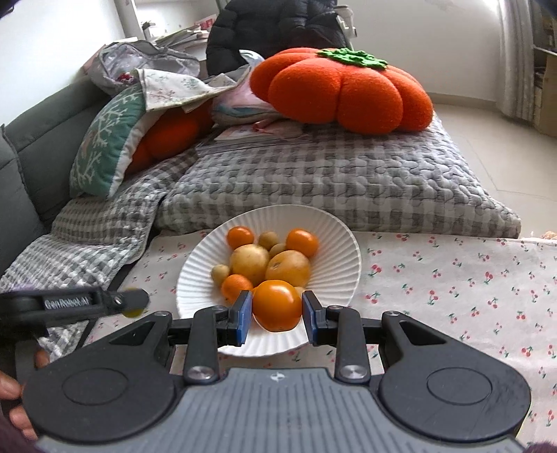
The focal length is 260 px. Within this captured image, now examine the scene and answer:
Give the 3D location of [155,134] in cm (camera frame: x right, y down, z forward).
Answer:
(-28.8, -24.3, 53.3)

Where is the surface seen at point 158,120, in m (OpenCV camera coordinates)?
(-0.285, -0.281, 0.533)

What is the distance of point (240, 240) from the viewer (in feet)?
1.053

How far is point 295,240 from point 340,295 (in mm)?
86

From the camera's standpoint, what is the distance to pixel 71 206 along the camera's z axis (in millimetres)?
598

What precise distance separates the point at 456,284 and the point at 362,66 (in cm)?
38.3

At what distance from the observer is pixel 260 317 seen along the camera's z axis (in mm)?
136

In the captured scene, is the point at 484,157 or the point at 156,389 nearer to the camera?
the point at 156,389

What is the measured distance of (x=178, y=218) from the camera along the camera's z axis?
42.2 centimetres

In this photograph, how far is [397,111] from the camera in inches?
13.48

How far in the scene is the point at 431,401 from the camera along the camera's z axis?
0.134 feet

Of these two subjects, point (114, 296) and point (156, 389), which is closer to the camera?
point (156, 389)

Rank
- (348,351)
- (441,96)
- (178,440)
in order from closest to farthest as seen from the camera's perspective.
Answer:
(178,440), (348,351), (441,96)

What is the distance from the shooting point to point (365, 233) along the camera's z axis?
32.8 cm

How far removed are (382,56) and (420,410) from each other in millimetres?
2318

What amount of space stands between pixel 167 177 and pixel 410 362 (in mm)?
552

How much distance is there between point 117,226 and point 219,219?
21.8cm

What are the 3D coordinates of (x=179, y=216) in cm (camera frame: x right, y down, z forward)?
(-16.6, -3.5, 42.0)

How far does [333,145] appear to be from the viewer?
403 mm

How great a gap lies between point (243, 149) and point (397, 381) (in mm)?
475

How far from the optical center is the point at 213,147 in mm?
489

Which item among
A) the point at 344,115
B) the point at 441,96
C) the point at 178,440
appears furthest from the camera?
the point at 441,96

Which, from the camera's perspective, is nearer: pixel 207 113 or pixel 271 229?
pixel 271 229
